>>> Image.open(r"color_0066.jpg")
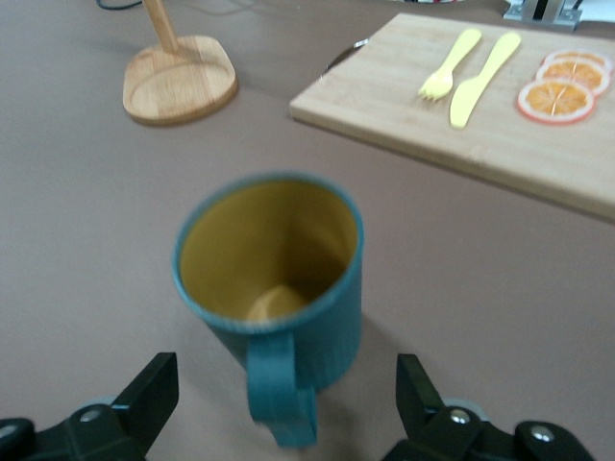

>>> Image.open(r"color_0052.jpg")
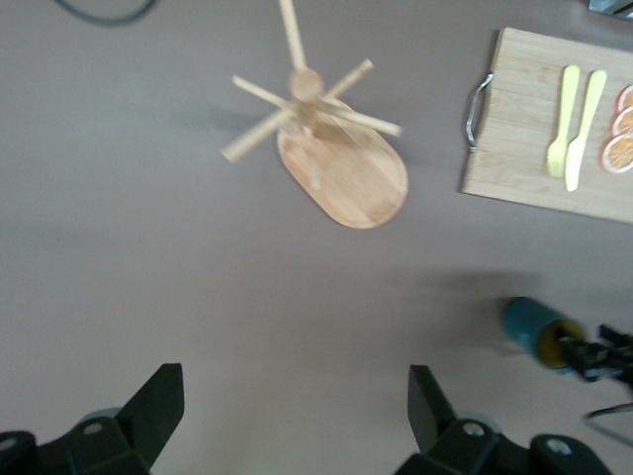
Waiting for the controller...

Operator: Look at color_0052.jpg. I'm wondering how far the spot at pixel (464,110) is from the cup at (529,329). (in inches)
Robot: 13.3 in
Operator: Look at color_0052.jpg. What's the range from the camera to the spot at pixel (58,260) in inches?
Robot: 23.6 in
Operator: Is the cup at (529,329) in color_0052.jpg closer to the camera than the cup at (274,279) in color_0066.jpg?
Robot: nope
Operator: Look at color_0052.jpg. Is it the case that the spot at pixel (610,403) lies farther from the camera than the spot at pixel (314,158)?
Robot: yep
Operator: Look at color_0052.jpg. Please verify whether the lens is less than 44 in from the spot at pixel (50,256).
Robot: yep
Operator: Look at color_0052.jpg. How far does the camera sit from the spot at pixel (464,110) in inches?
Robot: 22.7 in
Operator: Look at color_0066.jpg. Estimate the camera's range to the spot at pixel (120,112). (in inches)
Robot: 17.4 in
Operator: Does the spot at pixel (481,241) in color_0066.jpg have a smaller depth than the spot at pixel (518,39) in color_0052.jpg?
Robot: yep
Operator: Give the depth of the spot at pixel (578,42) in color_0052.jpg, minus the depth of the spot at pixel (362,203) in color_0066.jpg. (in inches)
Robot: 10.4 in
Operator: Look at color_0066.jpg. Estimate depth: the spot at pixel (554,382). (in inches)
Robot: 7.7 in
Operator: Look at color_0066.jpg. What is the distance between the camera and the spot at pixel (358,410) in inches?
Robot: 7.8 in
